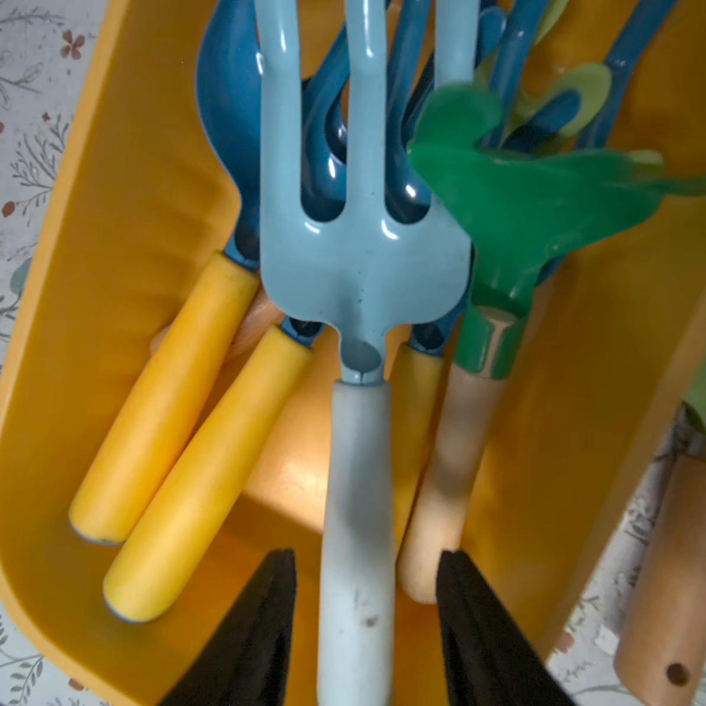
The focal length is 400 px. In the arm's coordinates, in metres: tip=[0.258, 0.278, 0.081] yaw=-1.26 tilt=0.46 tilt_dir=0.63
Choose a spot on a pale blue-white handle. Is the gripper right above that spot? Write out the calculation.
Pale blue-white handle: at (358, 550)
Where the gripper would land: (386, 523)
Error right in the picture ≈ -0.008 m
Error up in the picture ≈ -0.007 m
Picture right, in the arm's axes = (cos(yaw), sin(yaw)) = (cos(-1.26), sin(-1.26)) = (0.306, -0.952)
Picture up, in the arm's axes = (-sin(yaw), cos(yaw)) = (0.952, 0.306)
Move = error right * picture right + error up * picture up = -0.008 * (0.306, -0.952) + (-0.007) * (0.952, 0.306) = (-0.009, 0.005) m
Target = tip + move = (0.258, 0.278) + (-0.009, 0.005) = (0.249, 0.283) m
Length of the move = sqrt((-0.009)^2 + 0.005^2) = 0.010 m
Lined up (within 0.02 m)? 0.010 < 0.02, so yes
